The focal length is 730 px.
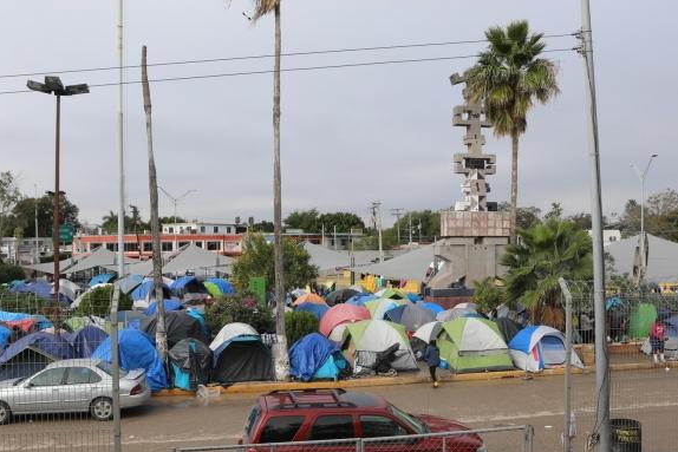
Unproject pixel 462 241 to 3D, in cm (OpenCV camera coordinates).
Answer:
(527, 67, 3112)

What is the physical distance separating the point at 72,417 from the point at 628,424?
9.67 metres

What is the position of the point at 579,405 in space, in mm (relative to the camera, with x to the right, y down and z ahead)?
(4814, 3598, 14486)

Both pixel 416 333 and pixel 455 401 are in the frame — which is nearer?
pixel 455 401

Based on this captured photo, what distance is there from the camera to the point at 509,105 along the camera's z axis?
29.1 metres

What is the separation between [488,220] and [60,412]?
2140 cm

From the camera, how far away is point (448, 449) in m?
8.50

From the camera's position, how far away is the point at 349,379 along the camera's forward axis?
58.1 feet

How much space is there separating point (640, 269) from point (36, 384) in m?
12.8

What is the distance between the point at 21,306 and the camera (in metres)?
19.9

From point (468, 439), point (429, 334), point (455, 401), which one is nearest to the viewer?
point (468, 439)

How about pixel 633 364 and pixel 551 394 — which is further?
pixel 551 394

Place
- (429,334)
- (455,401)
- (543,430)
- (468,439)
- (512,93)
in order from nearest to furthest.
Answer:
(468,439), (543,430), (455,401), (429,334), (512,93)

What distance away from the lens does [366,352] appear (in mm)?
18317

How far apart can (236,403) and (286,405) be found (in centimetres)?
731

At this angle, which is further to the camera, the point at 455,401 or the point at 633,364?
the point at 455,401

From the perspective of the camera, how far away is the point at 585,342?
16.5 m

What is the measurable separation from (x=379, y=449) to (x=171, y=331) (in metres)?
12.9

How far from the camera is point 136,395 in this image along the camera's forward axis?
1433cm

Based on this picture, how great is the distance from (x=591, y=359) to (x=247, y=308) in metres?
9.62

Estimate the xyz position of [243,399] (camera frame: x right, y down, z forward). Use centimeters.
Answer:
(-214, 391, 1626)

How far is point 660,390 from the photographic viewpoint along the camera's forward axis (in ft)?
42.9

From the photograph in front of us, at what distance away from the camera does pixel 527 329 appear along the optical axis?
18876mm
